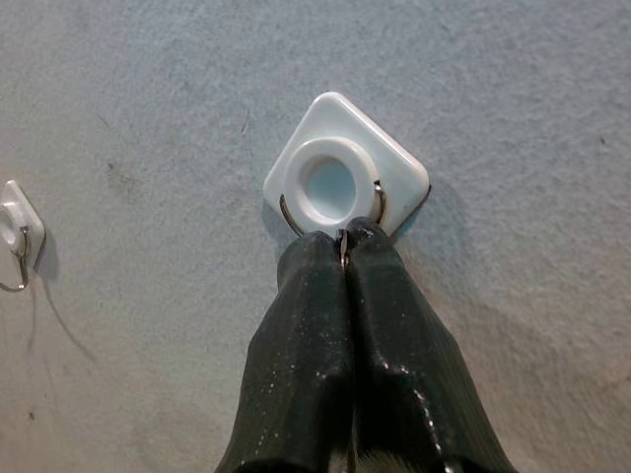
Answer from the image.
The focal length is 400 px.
Query: How far is the white diamond-shaped wall hook located at column 346, row 177 from me, looking through this camera? No need to be exact.
Result: 12 centimetres
Query: Say which is nearer to the lens: the spot at pixel column 30, row 18 or the spot at pixel column 497, row 136.
Result: The spot at pixel column 497, row 136
Query: In the actual world, the spot at pixel column 566, row 228 is how far from the white diamond-shaped wall hook located at column 346, row 177? No need to be exact.
Result: 6 centimetres
Query: Estimate how far from the lens the spot at pixel column 566, row 228 is. No need to be exact.
Result: 9 centimetres
Query: How far does the spot at pixel column 325, row 57 sit from the spot at pixel column 497, row 136? No need to be exact.
Result: 5 centimetres
Query: From this vantage point, how far off is the spot at pixel column 325, row 57? No need to be exact.
Result: 12 centimetres
